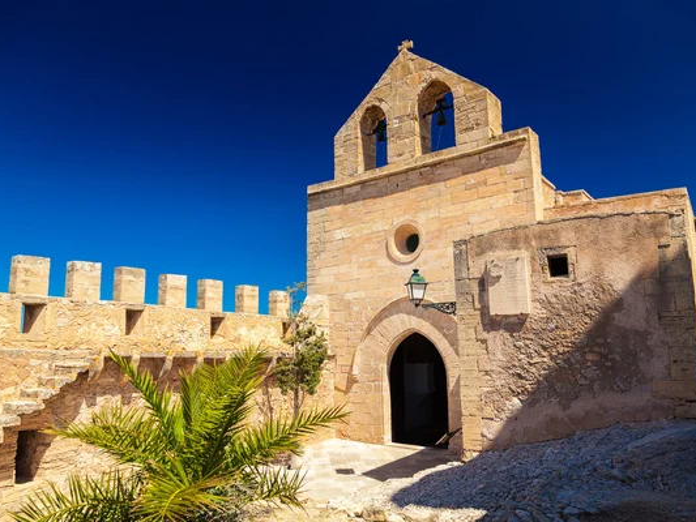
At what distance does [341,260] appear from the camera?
459 inches

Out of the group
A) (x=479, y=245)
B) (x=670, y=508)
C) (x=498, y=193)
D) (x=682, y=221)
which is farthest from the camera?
(x=498, y=193)

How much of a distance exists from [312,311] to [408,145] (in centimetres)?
395

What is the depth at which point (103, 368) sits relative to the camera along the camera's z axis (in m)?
8.15

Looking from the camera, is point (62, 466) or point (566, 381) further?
point (62, 466)

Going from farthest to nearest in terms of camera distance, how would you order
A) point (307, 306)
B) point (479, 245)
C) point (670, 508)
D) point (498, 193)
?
point (307, 306)
point (498, 193)
point (479, 245)
point (670, 508)

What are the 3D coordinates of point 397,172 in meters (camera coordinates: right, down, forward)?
(1.00, -1.78, 10.94)

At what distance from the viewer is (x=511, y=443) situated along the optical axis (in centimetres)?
633

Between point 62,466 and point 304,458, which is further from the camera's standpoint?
point 304,458

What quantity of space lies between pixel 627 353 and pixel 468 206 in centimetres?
473

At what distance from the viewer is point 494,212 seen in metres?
9.55

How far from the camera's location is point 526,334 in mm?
6357

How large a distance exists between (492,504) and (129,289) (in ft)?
21.4

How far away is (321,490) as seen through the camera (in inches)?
313

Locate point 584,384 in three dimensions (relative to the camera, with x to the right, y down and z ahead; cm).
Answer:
(255, 133, 586)

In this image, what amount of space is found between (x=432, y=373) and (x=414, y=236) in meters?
4.54

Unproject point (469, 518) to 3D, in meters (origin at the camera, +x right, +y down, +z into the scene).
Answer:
(1.05, 2.23, 4.70)

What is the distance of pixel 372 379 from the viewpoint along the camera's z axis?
35.8 feet

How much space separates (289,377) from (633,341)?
6.77 metres

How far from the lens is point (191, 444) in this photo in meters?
5.01

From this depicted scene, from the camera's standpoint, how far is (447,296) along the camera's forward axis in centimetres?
987

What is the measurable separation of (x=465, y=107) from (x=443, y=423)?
7.79 meters

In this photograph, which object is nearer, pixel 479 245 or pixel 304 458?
pixel 479 245
